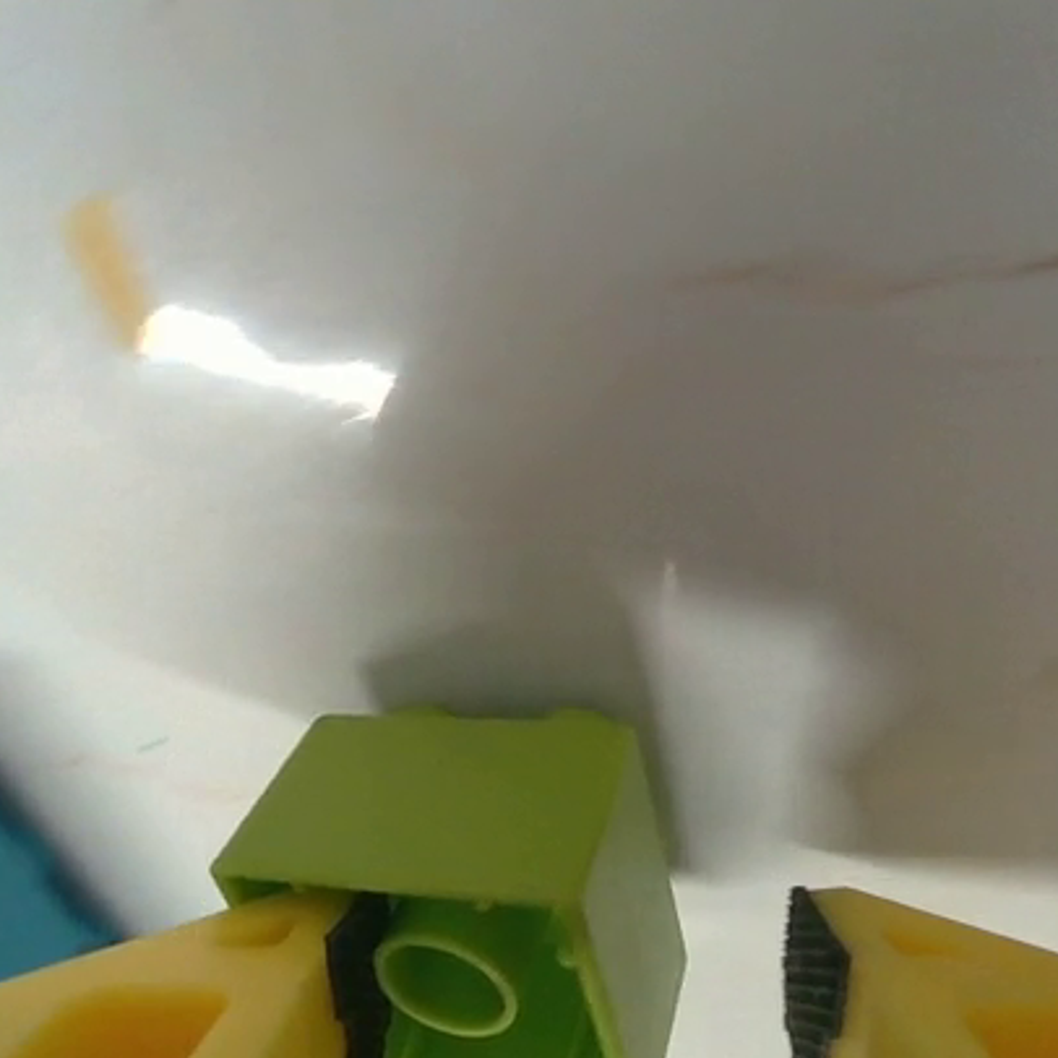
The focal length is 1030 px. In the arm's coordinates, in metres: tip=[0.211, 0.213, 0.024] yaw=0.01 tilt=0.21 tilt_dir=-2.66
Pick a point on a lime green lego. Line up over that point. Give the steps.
Lime green lego: at (532, 955)
Spot straight below the gripper: (590, 931)
Error right in the image ~ -0.004 m
Error up in the image ~ 0.003 m
Image right, in the arm's axes = (cos(yaw), sin(yaw)) = (cos(0.01), sin(0.01)) = (1.000, 0.010)
Image up, in the arm's axes = (-sin(yaw), cos(yaw)) = (-0.010, 1.000)
Move = error right * image right + error up * image up = -0.004 * (1.000, 0.010) + 0.003 * (-0.010, 1.000) = (-0.004, 0.003) m
Goal = tip + move = (0.211, 0.213) + (-0.004, 0.003) = (0.207, 0.216) m
Length of the move = sqrt((-0.004)**2 + 0.003**2) = 0.005 m
Lined up before the move (within 0.02 m)? 0.005 < 0.02, so yes
